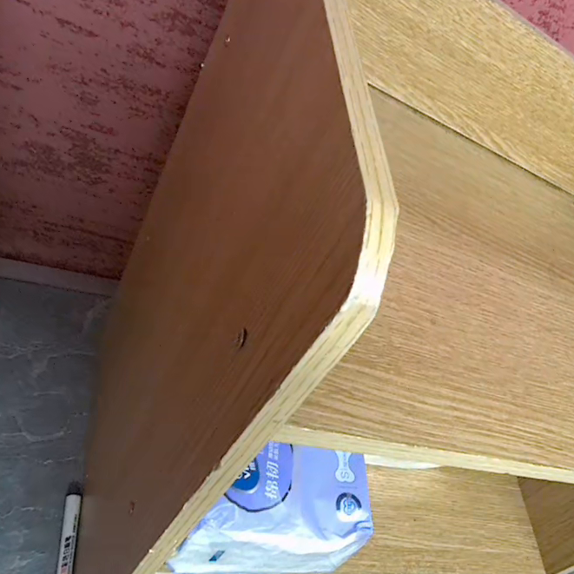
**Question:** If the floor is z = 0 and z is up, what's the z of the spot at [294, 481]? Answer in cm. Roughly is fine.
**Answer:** 23

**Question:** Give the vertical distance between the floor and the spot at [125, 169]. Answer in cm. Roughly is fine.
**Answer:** 12

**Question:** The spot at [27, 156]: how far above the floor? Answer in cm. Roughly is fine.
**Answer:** 10

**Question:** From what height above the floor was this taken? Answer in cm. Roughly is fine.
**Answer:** 48

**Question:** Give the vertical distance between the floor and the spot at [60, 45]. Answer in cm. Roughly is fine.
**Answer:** 20

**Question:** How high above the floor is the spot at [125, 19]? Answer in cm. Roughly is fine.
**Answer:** 24

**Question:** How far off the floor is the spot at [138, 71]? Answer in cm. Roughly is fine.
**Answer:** 21

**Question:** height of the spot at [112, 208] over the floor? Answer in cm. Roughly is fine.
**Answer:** 7

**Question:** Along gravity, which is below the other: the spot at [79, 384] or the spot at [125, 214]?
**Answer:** spot at [79, 384]

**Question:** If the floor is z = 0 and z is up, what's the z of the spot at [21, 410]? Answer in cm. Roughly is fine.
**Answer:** 0

